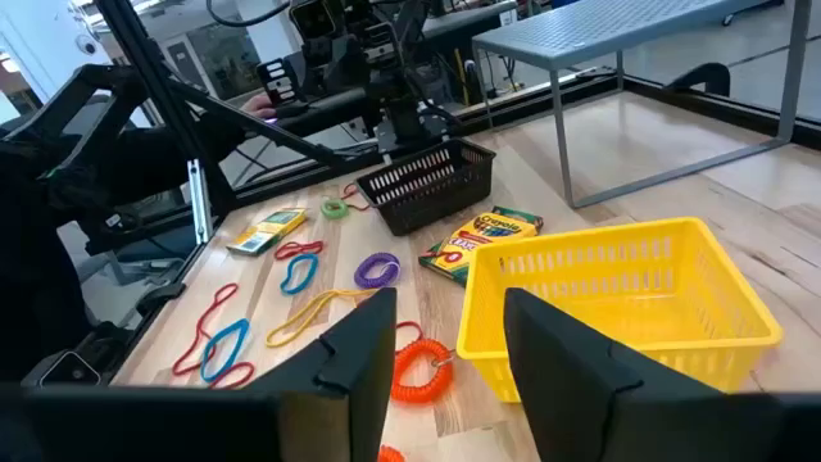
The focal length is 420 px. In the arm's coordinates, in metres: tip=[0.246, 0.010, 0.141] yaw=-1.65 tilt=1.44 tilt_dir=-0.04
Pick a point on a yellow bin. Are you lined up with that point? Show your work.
Yellow bin: pixel (616, 302)
Where the gripper would land, going straight down: below the image
Offset right in the image ≈ 0.098 m
Offset up in the image ≈ 0.157 m
Image right, in the arm's axes = (cos(yaw), sin(yaw)) = (cos(-1.65), sin(-1.65)) = (-0.079, -0.997)
Image up, in the arm's axes = (-sin(yaw), cos(yaw)) = (0.997, -0.079)
Move = offset right · image right + offset up · image up = 0.098 · (-0.079, -0.997) + 0.157 · (0.997, -0.079) = (0.149, -0.110) m
Target = tip + move = (0.246, 0.010) + (0.149, -0.110) = (0.395, -0.100) m
Length of the move = √(0.149² + (-0.110)²) = 0.185 m
Lined up (within 0.02 m)? 0.185 ≥ 0.02, so no
